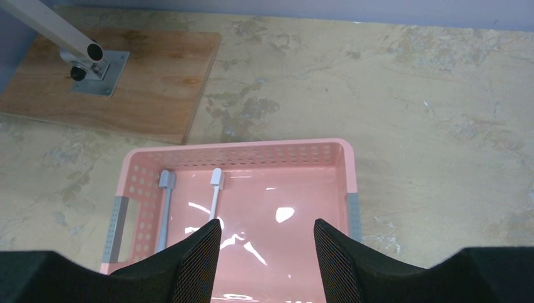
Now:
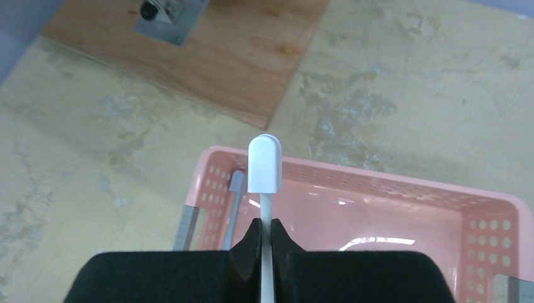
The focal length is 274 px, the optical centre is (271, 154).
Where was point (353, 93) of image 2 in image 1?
[246, 102]
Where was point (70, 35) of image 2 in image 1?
[18, 105]
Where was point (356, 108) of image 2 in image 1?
[249, 112]
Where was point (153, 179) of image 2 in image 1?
[100, 205]
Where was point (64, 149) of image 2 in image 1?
[22, 199]
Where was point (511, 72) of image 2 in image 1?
[355, 62]
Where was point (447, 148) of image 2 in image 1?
[319, 126]
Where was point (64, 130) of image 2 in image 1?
[21, 184]
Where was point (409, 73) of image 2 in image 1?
[284, 78]
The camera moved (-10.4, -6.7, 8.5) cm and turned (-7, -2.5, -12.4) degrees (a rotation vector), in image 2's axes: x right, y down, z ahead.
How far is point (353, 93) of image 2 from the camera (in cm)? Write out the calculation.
Match in image 1: (246, 102)
Lens distortion: small
Without the rotation = (246, 102) rotated by (7, 2.5, 12.4) degrees = (273, 64)
Parallax in x = 273 - 353 = -80 px
Pixels from centre = 273 - 271 = 2 px
Depth = (focal length × move right - pixels from centre × move ahead) / parallax = (274 × (-10.4) - 2 × 8.5) / (-80) = (-2849.6 - 17) / (-80) = -2866.6 / (-80) = 35.8 cm
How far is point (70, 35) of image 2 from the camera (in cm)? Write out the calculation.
Match in image 1: (18, 105)
Lens distortion: small
Without the rotation = (18, 105) rotated by (7, 2.5, 12.4) degrees = (49, 19)
Parallax in x = 49 - 70 = -21 px
Pixels from centre = 49 - 271 = -222 px
Depth = (focal length × move right - pixels from centre × move ahead) / parallax = (274 × (-10.4) - (-222) × 8.5) / (-21) = (-2849.6 - (-1887)) / (-21) = -962.6 / (-21) = 45.8 cm
